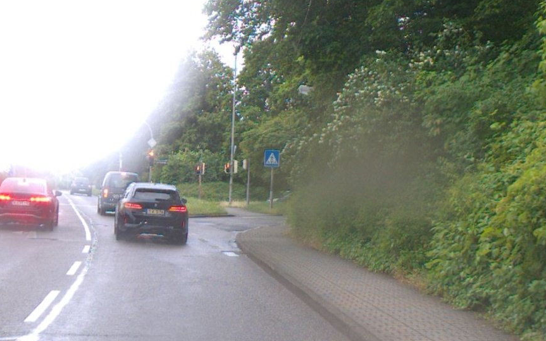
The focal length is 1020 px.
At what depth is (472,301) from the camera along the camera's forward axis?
12.1 meters

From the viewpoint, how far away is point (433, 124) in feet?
64.2

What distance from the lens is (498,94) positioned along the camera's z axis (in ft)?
61.9

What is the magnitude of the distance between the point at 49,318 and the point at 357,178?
12.8m

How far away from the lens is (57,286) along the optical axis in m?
14.8

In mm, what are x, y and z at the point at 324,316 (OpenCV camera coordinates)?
(618, 1669, 12287)

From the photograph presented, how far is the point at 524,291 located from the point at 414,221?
5.95 m

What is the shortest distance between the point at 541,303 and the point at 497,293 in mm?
1169

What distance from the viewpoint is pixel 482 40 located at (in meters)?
22.5

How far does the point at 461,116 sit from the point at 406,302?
7.60 meters

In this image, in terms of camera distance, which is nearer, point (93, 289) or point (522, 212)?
point (522, 212)

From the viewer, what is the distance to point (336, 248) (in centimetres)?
2210

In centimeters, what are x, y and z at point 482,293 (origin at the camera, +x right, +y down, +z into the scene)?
(234, 131, 1150)

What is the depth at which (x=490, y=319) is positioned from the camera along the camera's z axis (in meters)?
11.0

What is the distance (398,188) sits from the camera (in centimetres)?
1960

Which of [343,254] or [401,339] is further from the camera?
[343,254]

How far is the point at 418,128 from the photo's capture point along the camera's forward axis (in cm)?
2106

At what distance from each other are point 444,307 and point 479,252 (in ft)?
2.51

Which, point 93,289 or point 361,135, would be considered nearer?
point 93,289

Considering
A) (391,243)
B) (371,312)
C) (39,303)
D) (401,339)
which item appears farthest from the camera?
(391,243)

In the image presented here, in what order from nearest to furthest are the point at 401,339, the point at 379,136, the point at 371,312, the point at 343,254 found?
the point at 401,339 → the point at 371,312 → the point at 343,254 → the point at 379,136

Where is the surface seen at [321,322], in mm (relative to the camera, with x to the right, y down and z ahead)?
(552, 1660, 11699)

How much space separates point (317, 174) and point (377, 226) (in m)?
12.0
